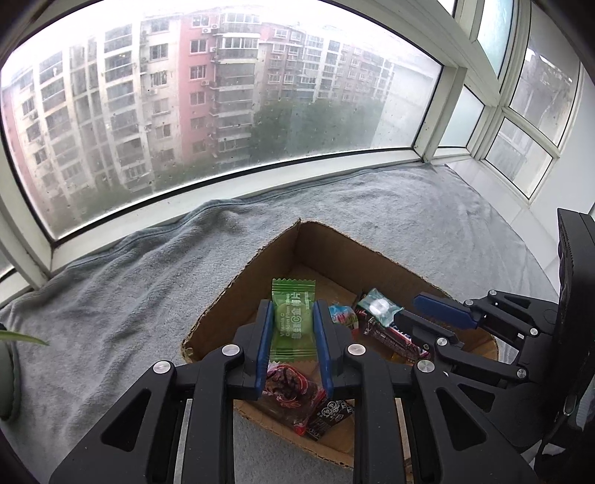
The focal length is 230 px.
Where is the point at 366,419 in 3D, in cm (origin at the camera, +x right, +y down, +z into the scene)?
(1.9, 4.6, 4.6)

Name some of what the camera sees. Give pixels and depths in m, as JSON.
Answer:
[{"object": "flat green crinkle-edged plum-slice sachet", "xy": [293, 322], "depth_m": 0.119}]

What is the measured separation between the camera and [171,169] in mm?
257

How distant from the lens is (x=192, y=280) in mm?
226

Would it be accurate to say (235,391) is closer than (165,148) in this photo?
Yes

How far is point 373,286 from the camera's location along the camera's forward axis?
222 mm

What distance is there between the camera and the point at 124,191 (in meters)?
0.231

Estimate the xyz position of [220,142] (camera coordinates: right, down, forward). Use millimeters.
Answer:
(-98, -141, 273)

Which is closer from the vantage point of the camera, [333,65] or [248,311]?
[248,311]

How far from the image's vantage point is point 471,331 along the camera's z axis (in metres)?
0.176

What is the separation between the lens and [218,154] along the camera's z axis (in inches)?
11.21

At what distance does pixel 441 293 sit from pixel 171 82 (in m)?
0.358

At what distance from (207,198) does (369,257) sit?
0.217 metres

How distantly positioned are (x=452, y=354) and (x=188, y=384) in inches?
5.18

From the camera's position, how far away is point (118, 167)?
0.674ft

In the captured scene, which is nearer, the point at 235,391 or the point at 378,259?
the point at 235,391

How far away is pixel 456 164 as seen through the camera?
65.8 cm

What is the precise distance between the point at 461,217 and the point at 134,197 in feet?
1.974
